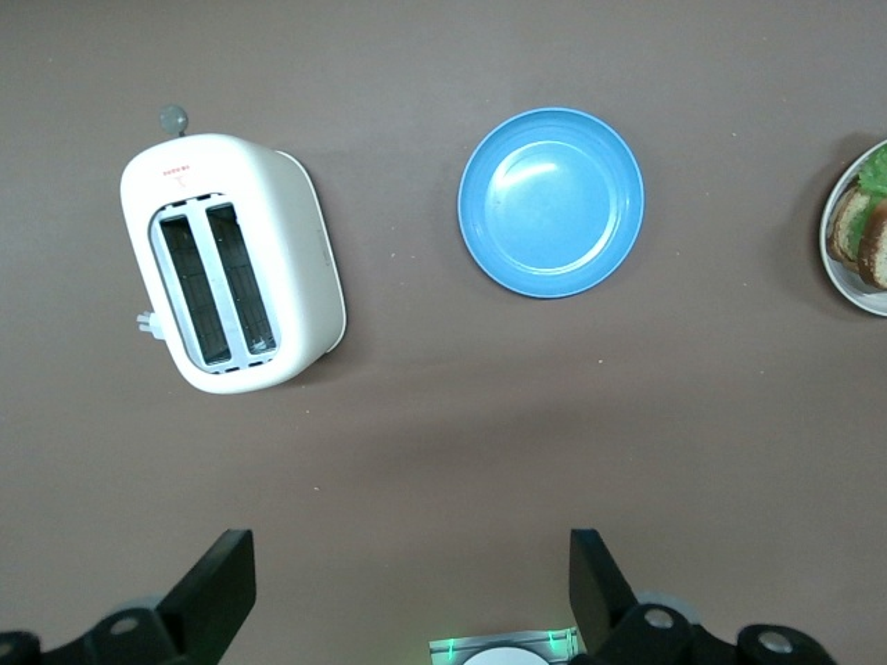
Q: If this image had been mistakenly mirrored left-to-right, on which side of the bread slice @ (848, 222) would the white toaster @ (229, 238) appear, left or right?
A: Right
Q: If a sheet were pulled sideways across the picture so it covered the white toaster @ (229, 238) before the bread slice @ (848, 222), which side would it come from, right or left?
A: Left
